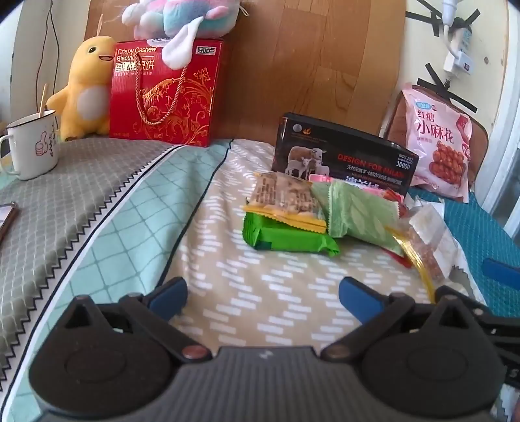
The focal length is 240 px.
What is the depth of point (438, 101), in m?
0.394
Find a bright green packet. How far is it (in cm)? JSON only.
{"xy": [264, 233], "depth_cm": 18.6}
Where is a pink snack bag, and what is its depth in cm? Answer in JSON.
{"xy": [437, 130], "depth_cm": 38.7}
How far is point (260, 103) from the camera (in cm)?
45.8
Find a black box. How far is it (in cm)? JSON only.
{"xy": [309, 145], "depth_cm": 30.0}
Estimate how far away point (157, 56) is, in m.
0.306
